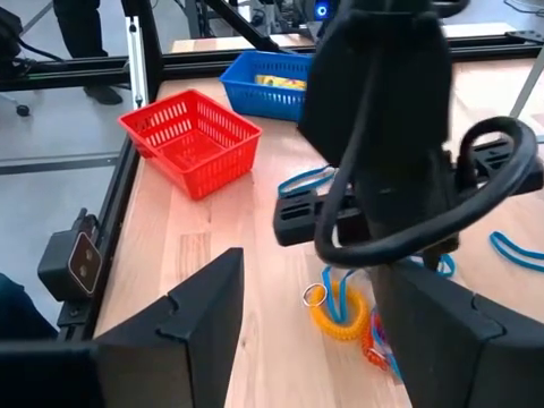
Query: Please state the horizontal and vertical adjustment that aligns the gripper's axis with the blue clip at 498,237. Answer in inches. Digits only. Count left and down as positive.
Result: -8.6, 4.4
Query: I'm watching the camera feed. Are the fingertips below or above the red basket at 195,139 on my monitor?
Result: below
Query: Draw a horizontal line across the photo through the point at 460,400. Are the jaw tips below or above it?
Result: above
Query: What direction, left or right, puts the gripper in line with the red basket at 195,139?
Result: left
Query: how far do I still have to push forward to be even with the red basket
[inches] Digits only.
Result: 16.5
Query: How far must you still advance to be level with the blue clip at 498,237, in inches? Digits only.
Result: 9.8
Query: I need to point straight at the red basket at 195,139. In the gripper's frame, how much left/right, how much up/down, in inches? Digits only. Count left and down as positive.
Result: 5.1, 1.8
